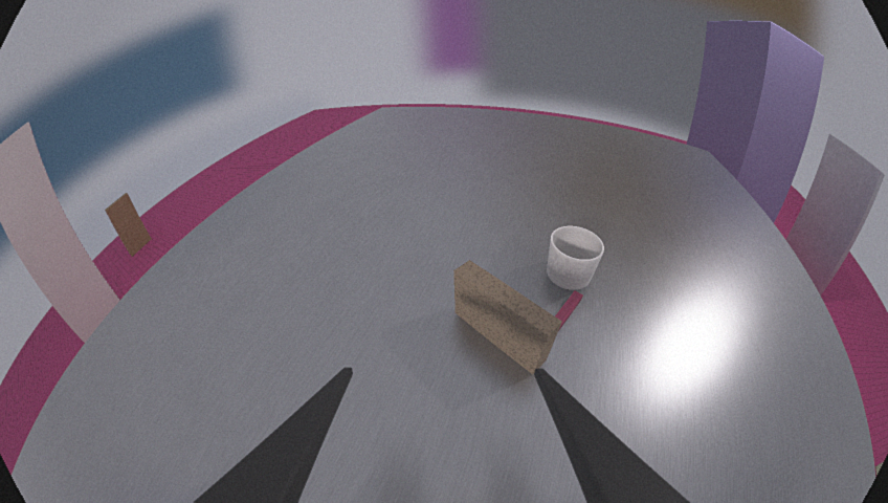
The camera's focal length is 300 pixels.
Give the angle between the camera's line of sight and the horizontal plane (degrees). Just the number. 40
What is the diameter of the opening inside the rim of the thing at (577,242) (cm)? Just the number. 5.3
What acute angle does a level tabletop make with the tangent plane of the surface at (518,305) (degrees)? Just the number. 0
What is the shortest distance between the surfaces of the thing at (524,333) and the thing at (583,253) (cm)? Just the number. 7.8
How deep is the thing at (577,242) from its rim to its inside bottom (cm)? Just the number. 4.0
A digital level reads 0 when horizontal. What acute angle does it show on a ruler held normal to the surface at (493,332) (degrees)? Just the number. 0
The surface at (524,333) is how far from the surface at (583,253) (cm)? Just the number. 15.3
